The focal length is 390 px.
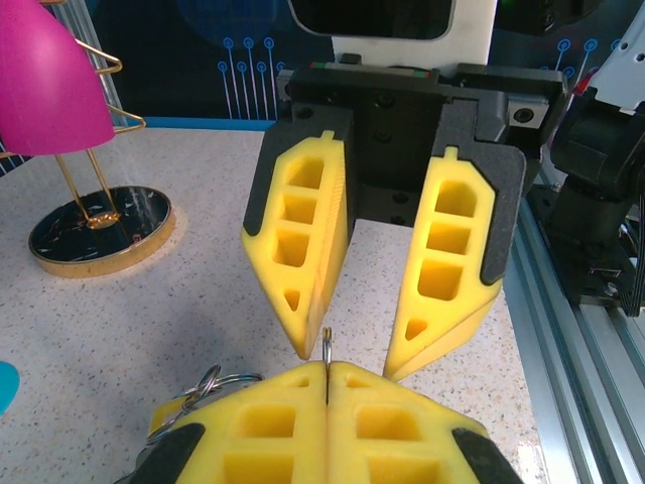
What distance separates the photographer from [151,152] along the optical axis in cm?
63.5

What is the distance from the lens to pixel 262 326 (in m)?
0.351

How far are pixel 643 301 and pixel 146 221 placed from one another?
495 millimetres

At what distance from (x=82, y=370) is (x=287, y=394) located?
0.320 m

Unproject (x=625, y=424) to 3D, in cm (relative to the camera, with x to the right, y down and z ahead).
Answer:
(21.1, 12.7, 27.0)

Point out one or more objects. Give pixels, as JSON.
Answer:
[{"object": "keyring", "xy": [328, 348]}]

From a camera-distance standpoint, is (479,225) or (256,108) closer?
(479,225)

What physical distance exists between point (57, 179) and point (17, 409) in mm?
392

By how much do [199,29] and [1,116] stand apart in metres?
0.461

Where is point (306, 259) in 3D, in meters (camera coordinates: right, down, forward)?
(-0.004, 0.005, 0.113)

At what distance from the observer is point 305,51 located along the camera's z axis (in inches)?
25.81

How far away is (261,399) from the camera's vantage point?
0.074 metres

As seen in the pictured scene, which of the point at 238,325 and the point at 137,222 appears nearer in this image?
the point at 238,325

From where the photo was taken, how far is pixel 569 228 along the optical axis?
40.1cm

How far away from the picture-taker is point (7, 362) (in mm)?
322

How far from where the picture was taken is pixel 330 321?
35.1cm

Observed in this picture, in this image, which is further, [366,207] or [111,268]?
[111,268]

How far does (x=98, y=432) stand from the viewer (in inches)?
11.03
